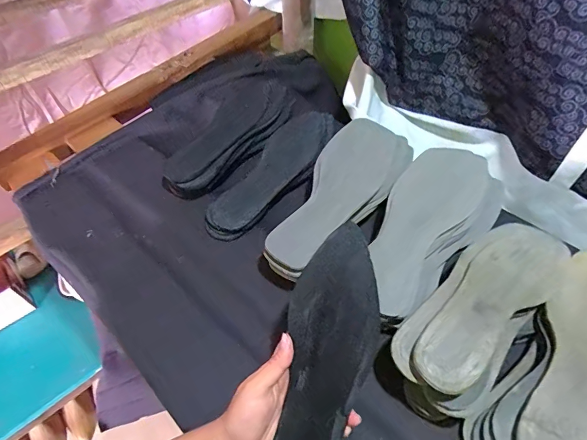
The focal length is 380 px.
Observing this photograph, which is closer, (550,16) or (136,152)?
(550,16)

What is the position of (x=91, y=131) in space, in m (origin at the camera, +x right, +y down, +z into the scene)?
(-0.358, -0.157, 0.657)

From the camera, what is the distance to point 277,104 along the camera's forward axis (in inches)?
24.23

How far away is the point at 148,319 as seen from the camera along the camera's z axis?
497 mm

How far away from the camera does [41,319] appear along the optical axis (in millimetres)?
723

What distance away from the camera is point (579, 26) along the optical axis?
48.3cm

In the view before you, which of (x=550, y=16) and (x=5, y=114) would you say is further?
(x=5, y=114)

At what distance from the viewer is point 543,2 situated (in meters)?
0.496

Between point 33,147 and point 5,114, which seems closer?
point 33,147

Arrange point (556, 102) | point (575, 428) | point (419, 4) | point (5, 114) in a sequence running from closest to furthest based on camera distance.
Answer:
point (575, 428), point (556, 102), point (419, 4), point (5, 114)

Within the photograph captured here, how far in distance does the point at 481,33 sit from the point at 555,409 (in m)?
0.541

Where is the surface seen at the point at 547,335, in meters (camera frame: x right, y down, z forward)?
(0.250, 0.114, 0.388)

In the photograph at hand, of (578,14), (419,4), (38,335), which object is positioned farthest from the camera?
(38,335)

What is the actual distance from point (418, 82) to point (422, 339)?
503 mm

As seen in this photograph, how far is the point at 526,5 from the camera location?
0.521 metres

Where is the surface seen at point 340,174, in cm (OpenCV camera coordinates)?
(5.9, -5.8, 48.6)

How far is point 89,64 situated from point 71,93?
134mm

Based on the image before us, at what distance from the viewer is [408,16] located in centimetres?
61.1

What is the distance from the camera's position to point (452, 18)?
0.624 meters

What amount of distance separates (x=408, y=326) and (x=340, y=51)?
70.4cm

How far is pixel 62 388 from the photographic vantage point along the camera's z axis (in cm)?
65.7

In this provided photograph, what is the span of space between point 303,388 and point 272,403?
3.2cm

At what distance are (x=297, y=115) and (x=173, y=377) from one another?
1.438ft
